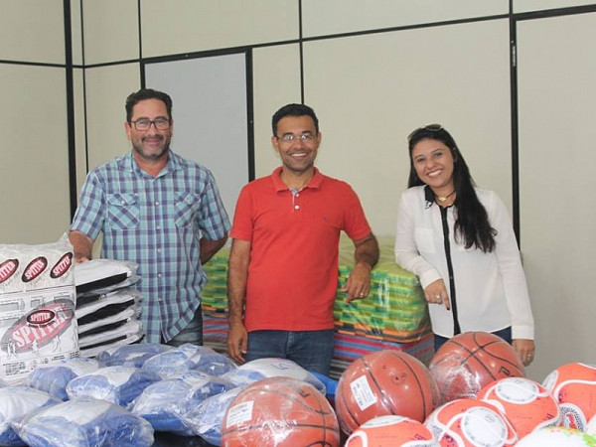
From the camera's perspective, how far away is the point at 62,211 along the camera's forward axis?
613 centimetres

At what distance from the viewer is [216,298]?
403 centimetres

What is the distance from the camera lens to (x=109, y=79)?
6.07 m

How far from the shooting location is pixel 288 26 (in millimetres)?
5094

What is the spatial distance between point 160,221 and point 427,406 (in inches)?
73.2

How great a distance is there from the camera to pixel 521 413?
1.76 m

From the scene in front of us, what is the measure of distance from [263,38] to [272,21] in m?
0.13

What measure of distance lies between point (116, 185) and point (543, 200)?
231 cm

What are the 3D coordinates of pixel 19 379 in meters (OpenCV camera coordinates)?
(-0.90, 0.51, 2.42)

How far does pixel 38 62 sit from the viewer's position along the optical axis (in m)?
5.96

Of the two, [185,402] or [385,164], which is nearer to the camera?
[185,402]

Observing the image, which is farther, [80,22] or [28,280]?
[80,22]

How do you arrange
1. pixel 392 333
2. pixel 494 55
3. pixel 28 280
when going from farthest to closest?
pixel 494 55 > pixel 392 333 > pixel 28 280

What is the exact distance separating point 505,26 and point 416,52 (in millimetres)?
552

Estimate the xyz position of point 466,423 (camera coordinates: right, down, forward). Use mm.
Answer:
(374, 445, 1663)

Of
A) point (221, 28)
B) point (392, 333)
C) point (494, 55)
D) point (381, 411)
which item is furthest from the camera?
point (221, 28)

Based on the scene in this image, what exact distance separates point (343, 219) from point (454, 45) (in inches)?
60.9

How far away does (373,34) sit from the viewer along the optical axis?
470 centimetres

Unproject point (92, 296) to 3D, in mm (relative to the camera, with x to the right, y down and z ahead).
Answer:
(-756, 269, 2760)

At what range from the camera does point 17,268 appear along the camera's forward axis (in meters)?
2.43

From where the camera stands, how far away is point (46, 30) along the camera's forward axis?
6.00m

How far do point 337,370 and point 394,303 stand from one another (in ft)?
1.48

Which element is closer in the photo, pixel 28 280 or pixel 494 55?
pixel 28 280
